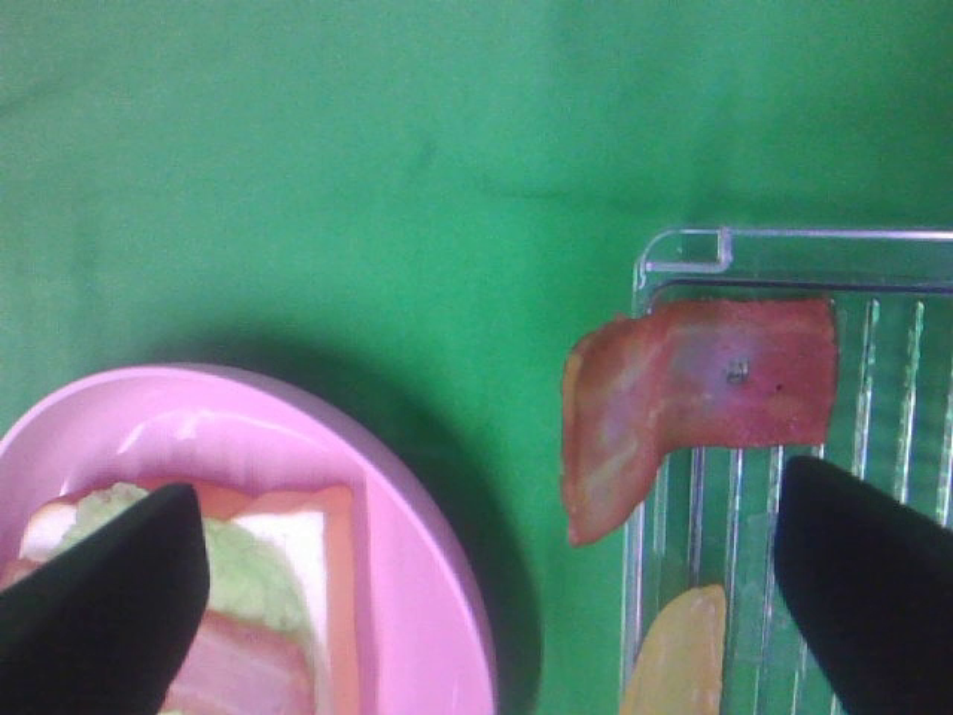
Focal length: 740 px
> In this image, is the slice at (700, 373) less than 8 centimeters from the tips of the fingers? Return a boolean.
False
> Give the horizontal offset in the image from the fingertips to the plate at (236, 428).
Something like 8.5 centimeters to the left.
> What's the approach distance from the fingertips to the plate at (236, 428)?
It's 14.2 centimeters.
